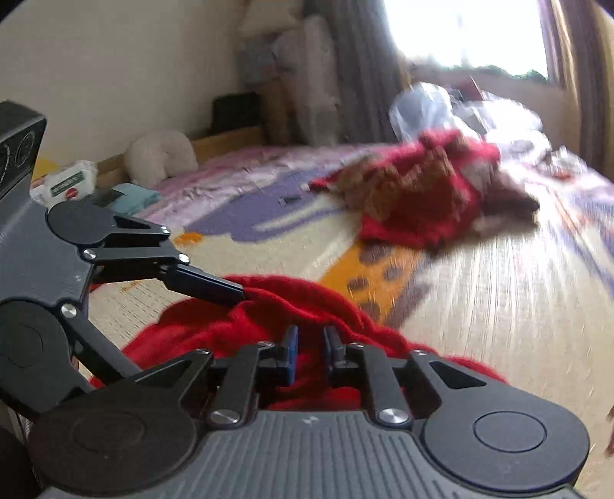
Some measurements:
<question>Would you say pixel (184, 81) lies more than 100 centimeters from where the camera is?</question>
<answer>yep</answer>
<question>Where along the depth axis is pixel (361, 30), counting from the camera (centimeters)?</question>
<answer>134.3 centimeters.</answer>
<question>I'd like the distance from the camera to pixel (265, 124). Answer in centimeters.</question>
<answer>179.1 centimeters.</answer>
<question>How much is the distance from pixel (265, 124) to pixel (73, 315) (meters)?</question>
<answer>1.990 meters</answer>
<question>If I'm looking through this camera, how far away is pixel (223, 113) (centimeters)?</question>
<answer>That's 154.1 centimeters.</answer>
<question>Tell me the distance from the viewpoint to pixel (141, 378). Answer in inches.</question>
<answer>Around 2.6 inches.</answer>
